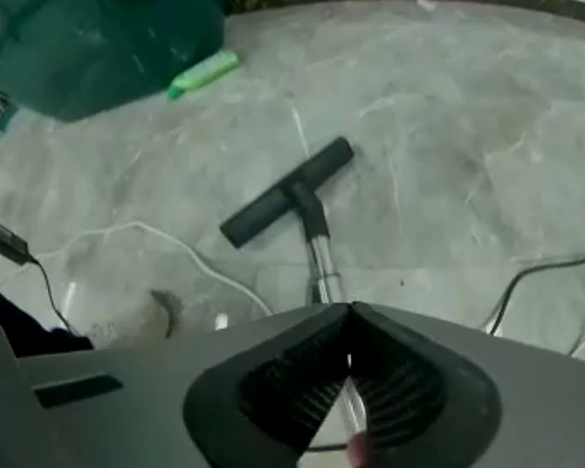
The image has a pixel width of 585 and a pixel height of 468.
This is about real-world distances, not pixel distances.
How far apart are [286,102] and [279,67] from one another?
169mm

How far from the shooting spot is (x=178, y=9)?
0.572m

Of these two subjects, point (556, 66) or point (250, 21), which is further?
point (250, 21)

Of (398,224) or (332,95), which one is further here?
(332,95)

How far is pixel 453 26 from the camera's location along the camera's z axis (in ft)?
1.854

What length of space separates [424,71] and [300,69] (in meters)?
0.342

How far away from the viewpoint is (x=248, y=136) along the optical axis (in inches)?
22.51

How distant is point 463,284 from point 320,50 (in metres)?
0.719

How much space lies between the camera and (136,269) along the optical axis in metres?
0.520

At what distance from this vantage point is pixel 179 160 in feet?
1.976

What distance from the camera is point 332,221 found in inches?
17.40

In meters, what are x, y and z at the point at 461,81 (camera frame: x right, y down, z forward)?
(0.411, -0.366, 0.476)

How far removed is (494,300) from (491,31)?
852mm

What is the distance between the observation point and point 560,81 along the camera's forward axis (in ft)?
1.290

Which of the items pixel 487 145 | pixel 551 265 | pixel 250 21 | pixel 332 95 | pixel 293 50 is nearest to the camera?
pixel 551 265

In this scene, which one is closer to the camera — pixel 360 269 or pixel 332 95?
pixel 360 269

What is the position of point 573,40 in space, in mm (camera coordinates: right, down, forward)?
(1001, -657, 419)

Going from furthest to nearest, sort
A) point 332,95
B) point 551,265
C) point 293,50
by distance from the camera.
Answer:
point 293,50
point 332,95
point 551,265

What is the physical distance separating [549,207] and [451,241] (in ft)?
0.703

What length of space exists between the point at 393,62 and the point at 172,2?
0.657 m

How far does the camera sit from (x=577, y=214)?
1.006 feet

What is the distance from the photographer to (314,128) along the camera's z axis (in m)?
0.529

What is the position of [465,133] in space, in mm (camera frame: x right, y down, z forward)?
(351, -196, 427)
